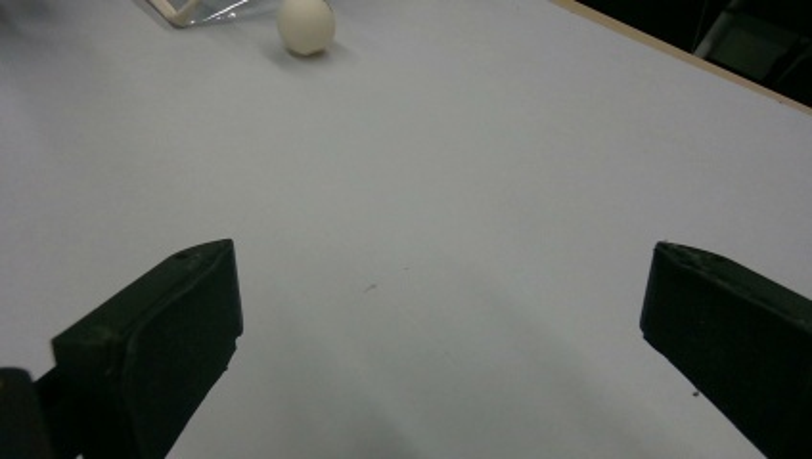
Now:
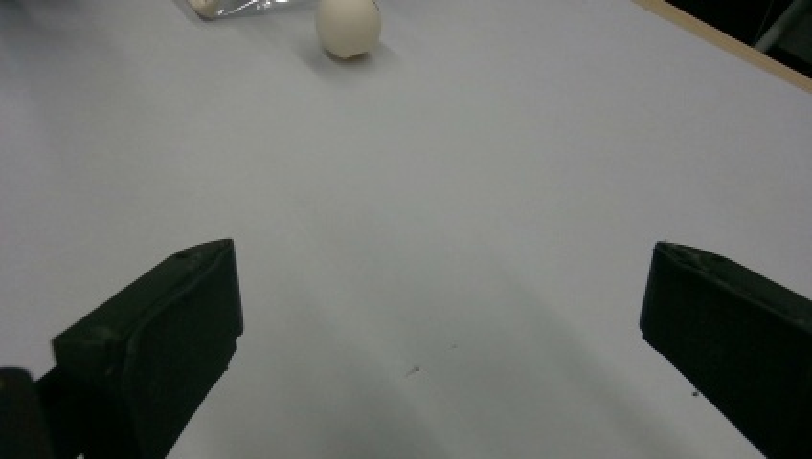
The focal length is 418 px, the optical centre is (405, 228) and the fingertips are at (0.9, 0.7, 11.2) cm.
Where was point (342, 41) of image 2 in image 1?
[301, 38]
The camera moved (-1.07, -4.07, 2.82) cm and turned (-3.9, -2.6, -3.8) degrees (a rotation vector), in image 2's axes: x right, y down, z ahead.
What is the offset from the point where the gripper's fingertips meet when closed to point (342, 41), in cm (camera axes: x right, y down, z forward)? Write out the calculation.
In image 1: (301, 38)
Lens distortion: small
With the camera's turn undone = (301, 38) rotated by (3.9, 2.6, 3.8) degrees = (332, -2)
Shift in y = -2 - 41 = -43 px
Pixels from centre = -2 - 228 = -230 px
Depth = (focal length · move down - pixels from centre · move ahead) / shift = (418 · (-4.07) - (-230) · 2.82) / (-43) = (-1701.26 - (-648.6)) / (-43) = -1052.66 / (-43) = 24.5 cm
Right of the camera = (x - centre x) · depth / focal length = (342 - 405) · 24.5 / 418 = -3.7 cm
Down from the camera = (y - centre y) · depth / focal length = (41 - 228) · 24.5 / 418 = -11.0 cm
From the fingertips = (right, down, depth) - fingertips = (-3.7, -11.0, 24.5) - (0.9, 0.7, 11.2) = (-4.6, -11.7, 13.3) cm
Would the fingertips close on that exact spot? no
